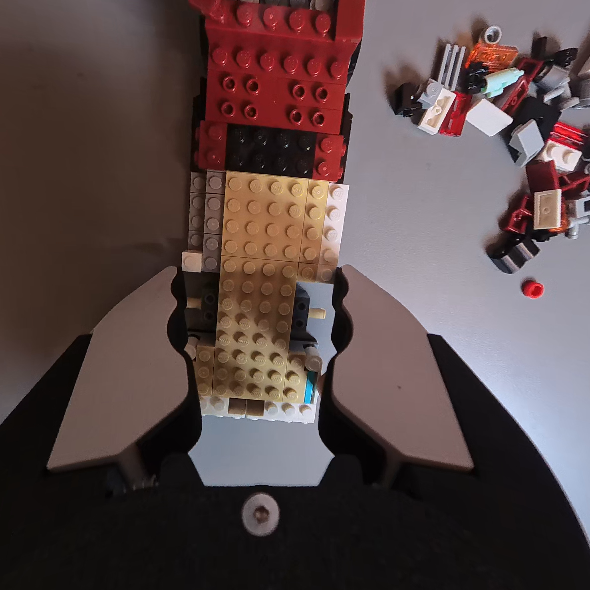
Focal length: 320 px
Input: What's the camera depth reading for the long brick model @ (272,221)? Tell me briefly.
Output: Somewhere near 12.6 cm.
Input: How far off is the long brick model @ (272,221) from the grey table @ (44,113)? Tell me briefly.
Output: My estimate is 10.8 cm.
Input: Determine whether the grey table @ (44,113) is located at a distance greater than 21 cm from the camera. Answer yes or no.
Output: No
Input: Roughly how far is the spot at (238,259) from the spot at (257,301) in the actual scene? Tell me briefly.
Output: About 2.0 cm.
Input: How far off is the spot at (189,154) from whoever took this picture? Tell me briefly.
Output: Estimated at 13.5 cm.
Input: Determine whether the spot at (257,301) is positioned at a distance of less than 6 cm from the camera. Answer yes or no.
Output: No
